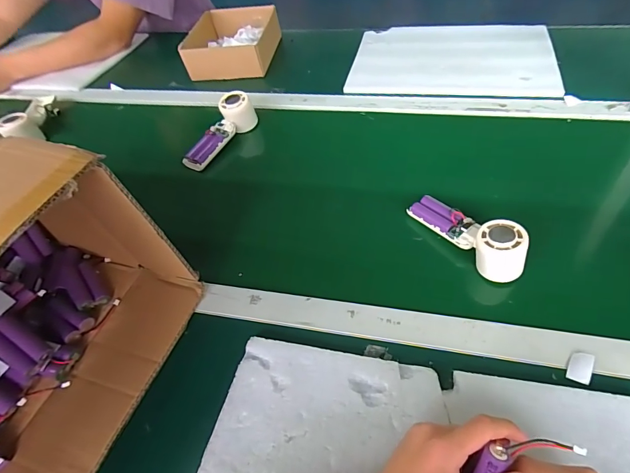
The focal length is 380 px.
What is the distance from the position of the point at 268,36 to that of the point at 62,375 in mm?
741

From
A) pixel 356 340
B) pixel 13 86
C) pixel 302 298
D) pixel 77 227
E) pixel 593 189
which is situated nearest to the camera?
pixel 356 340

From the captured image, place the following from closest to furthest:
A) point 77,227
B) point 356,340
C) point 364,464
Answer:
1. point 364,464
2. point 356,340
3. point 77,227

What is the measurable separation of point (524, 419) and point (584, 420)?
0.052 m

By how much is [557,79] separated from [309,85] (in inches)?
18.68

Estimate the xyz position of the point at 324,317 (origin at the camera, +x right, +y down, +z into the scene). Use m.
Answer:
(0.014, 0.096, 0.455)

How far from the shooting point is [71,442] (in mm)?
407

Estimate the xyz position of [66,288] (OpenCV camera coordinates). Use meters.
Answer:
(-0.309, 0.065, 0.515)

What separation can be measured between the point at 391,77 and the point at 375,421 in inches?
25.18

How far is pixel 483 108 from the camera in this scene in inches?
25.40

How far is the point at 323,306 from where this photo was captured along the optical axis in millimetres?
462

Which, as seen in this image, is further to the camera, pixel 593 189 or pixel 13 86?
pixel 13 86

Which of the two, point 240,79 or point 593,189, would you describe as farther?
point 240,79

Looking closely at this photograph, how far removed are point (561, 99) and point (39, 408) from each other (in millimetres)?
856

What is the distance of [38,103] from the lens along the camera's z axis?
2.770ft

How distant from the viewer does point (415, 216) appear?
51.2 centimetres

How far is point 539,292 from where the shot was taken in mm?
709

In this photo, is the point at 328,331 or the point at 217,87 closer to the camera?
the point at 328,331

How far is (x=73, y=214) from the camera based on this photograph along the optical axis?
0.530 meters

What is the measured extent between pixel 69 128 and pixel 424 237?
30.91 inches

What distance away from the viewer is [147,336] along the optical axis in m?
0.470

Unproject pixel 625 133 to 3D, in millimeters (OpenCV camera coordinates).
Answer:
(525, -174, 583)

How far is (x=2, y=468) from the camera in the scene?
40.4 centimetres
